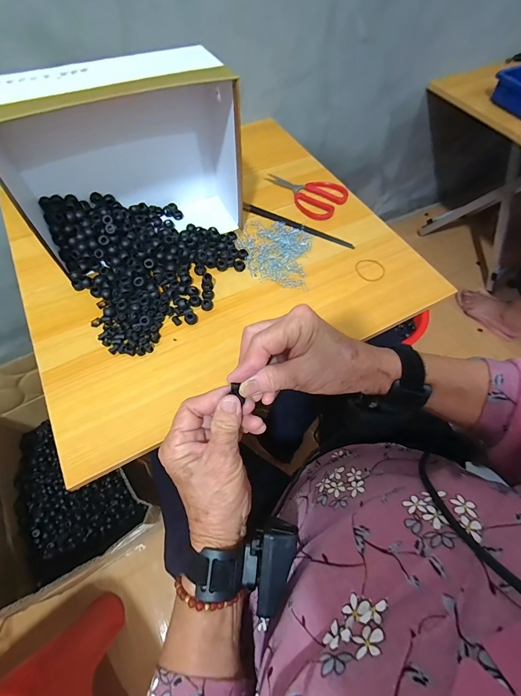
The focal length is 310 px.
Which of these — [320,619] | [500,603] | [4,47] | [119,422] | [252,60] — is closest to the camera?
[500,603]

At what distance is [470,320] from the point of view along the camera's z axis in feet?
3.588

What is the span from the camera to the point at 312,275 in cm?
50.0

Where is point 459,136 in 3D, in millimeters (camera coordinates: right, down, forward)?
(661, -701, 1038)

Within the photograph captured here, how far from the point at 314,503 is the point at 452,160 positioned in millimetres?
1329

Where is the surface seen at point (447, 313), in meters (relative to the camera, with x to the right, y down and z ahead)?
(0.635, -0.117, 1.064)

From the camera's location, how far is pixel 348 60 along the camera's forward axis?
71.9 cm

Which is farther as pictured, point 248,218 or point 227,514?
point 248,218

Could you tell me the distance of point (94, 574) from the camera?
0.712 meters

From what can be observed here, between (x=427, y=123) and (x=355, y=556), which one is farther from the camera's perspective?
(x=427, y=123)

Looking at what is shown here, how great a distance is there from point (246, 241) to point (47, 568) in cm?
76.7

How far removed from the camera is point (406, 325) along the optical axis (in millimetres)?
968

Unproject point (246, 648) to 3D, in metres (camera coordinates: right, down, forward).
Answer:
(-0.012, 0.265, 0.275)

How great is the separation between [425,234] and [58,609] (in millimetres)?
1665

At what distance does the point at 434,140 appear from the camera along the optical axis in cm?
114.3

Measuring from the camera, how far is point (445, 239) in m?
1.280

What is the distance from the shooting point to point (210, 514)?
0.253 metres

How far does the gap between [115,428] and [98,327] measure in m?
0.148

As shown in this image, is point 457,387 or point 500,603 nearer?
point 500,603

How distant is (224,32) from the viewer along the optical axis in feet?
1.956

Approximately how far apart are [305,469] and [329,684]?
0.782 ft

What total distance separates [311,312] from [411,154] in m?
1.186

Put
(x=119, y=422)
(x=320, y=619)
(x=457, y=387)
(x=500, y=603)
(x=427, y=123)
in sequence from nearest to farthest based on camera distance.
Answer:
(x=500, y=603) → (x=320, y=619) → (x=457, y=387) → (x=119, y=422) → (x=427, y=123)
